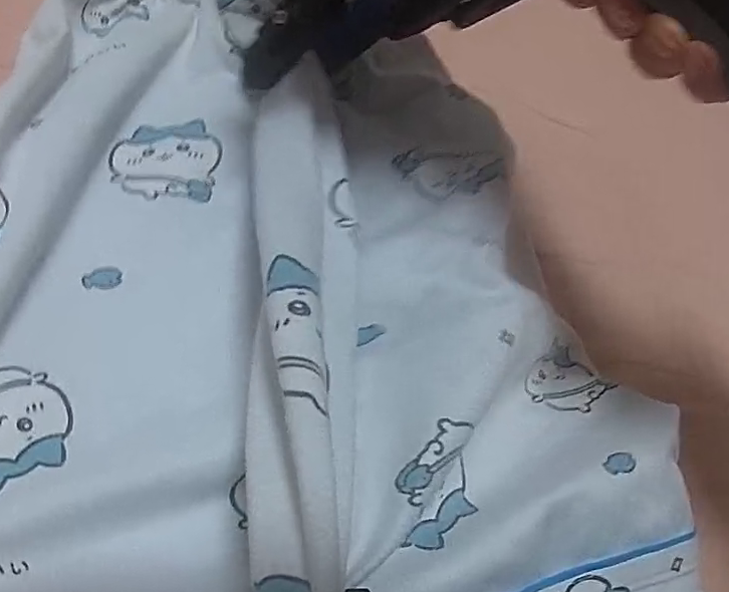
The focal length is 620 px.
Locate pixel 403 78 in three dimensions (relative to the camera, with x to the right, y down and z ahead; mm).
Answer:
(16, -87, 237)

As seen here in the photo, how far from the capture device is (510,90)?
32.4cm

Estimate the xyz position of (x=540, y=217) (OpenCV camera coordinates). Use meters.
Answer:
(0.081, -0.039, 0.280)

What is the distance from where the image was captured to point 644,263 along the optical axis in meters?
0.304

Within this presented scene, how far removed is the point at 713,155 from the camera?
16.52 inches

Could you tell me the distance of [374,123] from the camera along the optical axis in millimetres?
225

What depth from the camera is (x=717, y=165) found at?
16.29 inches

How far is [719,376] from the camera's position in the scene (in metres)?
0.295

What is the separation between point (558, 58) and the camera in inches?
14.66

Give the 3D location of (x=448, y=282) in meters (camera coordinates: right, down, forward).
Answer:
(0.027, -0.005, 0.203)

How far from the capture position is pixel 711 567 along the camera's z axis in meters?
0.236

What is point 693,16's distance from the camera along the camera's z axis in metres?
0.115
